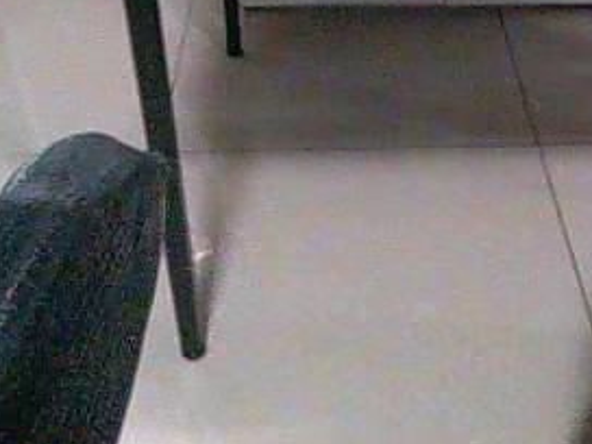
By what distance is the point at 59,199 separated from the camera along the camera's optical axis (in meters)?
0.080

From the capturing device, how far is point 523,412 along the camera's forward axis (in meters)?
0.924

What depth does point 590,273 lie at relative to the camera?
1034mm

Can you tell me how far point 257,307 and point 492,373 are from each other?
0.272 meters

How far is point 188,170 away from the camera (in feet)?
3.929

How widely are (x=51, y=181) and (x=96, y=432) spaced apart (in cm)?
2.3

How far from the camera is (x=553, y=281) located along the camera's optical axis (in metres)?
1.028

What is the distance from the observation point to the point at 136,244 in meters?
0.094

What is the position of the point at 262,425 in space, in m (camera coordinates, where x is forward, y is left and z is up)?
(0.942, 0.031, -0.202)

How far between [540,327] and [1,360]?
0.973 meters

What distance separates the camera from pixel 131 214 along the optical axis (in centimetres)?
9.2

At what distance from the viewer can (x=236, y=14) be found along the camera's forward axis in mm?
1306

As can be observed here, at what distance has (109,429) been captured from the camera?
0.304 feet

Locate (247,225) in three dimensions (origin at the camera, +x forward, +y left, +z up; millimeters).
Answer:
(1123, 59, -2)

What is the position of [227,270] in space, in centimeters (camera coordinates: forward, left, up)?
(107.7, 7.8, -5.5)
